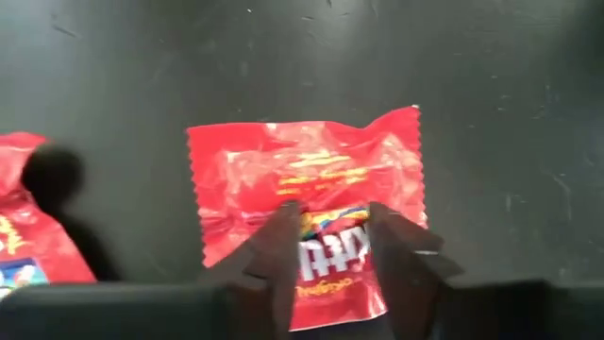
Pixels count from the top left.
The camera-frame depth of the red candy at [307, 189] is 3.7 inches.
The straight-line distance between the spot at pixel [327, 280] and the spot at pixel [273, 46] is 3.0 inches.
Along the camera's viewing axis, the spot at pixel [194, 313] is 1.3 inches out.
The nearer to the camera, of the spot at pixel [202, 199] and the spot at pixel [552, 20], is the spot at pixel [202, 199].
